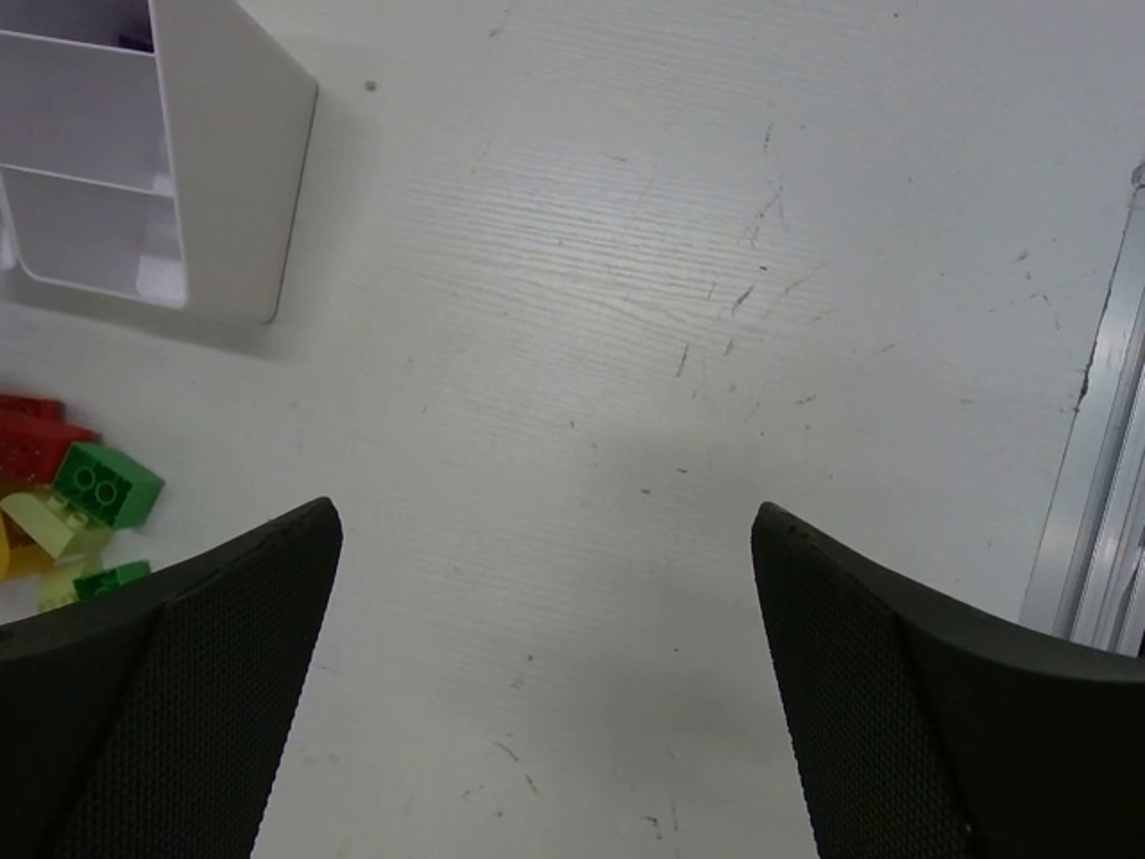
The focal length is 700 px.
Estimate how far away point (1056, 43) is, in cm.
32.6
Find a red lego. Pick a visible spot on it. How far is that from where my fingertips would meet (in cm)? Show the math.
Where the fingertips would meet: at (543, 518), depth: about 14.9 cm
Red lego: at (33, 446), depth: about 38.9 cm
Forward = object depth - fingertip depth = 38.9 - 14.9 = 24.0 cm
Right of the fingertips: about -29.7 cm
Down from the fingertips: about -1.3 cm
Straight-line distance = sqrt(forward^2 + right^2 + down^2) = sqrt(24.0^2 + (-29.7)^2 + (-1.3)^2) = 38.2 cm
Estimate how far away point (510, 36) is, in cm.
36.9
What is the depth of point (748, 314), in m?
0.354
